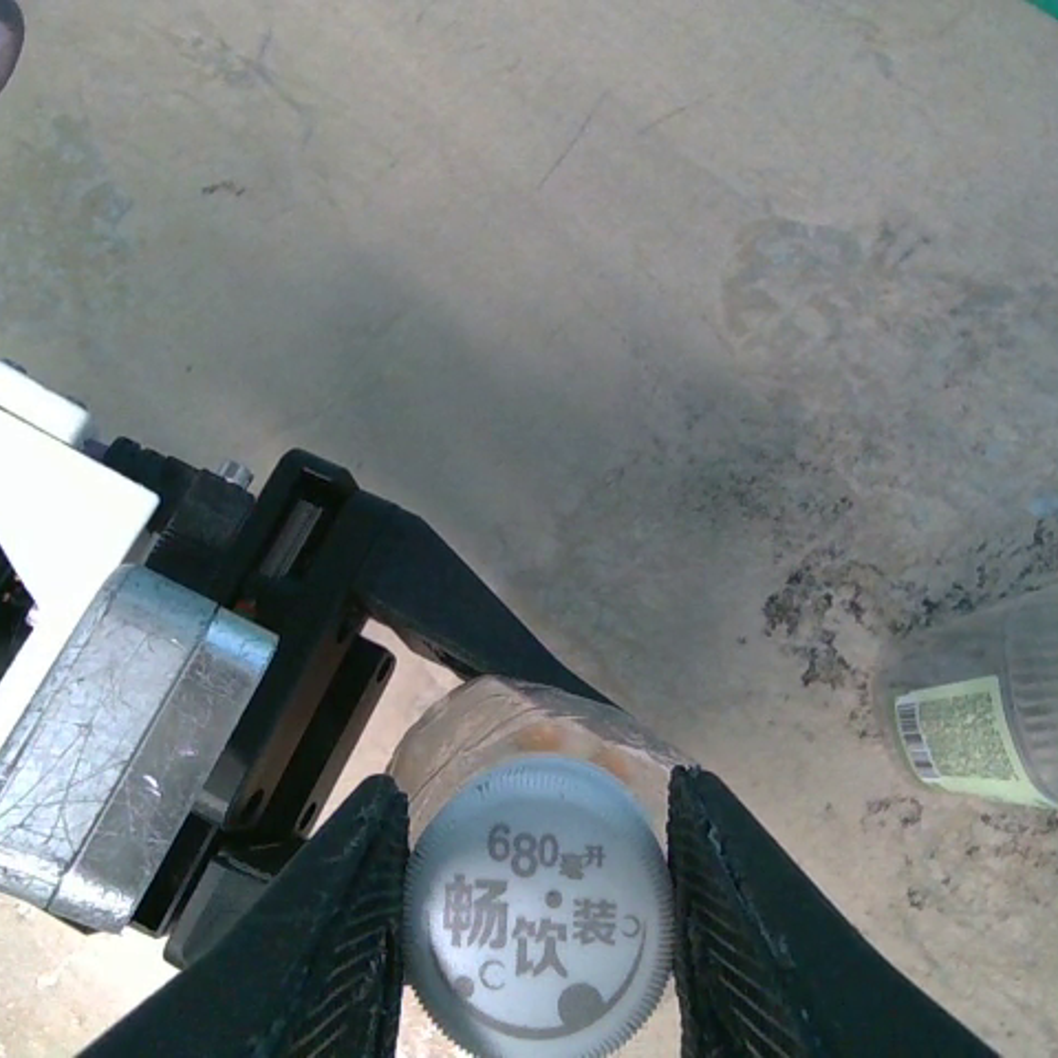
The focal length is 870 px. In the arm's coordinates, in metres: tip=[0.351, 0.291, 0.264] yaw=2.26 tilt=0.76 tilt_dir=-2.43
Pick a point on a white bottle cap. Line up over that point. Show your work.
White bottle cap: at (538, 902)
Where the gripper would land: (540, 818)
Offset right in the picture ≈ 0.000 m
Offset up in the picture ≈ -0.008 m
Picture right, in the arm's axes = (cos(yaw), sin(yaw)) = (cos(2.26), sin(2.26)) = (-0.636, 0.772)
Picture up, in the arm's axes = (-sin(yaw), cos(yaw)) = (-0.772, -0.636)
Move = offset right × picture right + offset up × picture up = 0.000 × (-0.636, 0.772) + (-0.008) × (-0.772, -0.636) = (0.006, 0.005) m
Target = tip + move = (0.351, 0.291) + (0.006, 0.005) = (0.357, 0.296) m
Distance to move = √(0.006² + 0.005²) = 0.008 m
Lined up already (within 0.02 m)? 0.008 < 0.02, so yes
